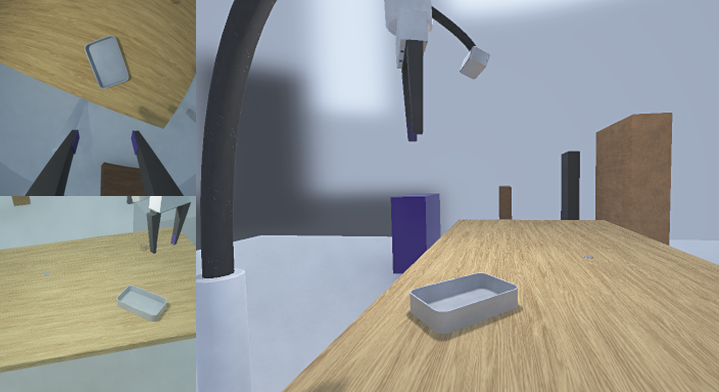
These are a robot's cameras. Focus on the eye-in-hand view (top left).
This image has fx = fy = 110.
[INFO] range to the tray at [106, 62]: 35.9 centimetres
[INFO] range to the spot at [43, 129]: 151.7 centimetres
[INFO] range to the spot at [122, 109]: 42.5 centimetres
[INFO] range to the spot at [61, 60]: 37.0 centimetres
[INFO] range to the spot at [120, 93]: 40.1 centimetres
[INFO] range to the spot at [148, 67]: 35.6 centimetres
